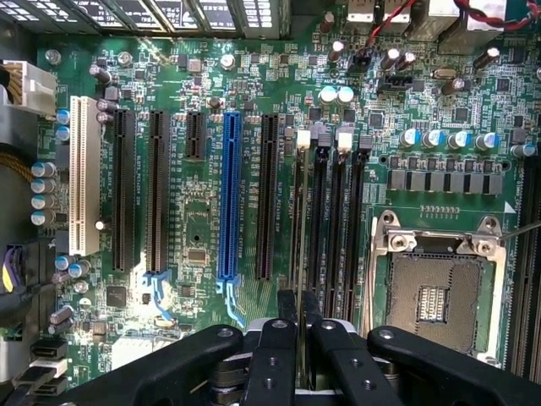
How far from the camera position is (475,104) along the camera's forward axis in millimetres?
178

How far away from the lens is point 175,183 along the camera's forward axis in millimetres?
188

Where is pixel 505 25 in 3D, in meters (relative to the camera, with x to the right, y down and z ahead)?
(0.106, -0.081, 0.148)

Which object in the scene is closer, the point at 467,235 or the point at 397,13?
the point at 397,13

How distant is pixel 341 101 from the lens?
17.6 cm

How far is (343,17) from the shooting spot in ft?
0.571

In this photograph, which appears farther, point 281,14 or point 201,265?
point 201,265

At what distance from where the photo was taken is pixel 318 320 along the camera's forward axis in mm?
123

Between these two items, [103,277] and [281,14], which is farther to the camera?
[103,277]

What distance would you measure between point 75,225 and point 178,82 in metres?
0.095

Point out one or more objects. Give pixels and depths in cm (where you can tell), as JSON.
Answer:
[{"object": "ram", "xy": [301, 247]}, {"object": "CPU socket", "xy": [436, 291], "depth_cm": 18.4}]

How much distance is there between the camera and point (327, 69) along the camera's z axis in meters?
0.180

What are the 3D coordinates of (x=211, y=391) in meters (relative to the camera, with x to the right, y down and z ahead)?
(-0.017, 0.055, 0.098)

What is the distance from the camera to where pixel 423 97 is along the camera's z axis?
0.588 ft

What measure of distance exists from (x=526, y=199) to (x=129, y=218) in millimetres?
218

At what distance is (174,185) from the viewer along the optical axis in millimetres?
188

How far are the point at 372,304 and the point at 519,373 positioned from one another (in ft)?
0.304
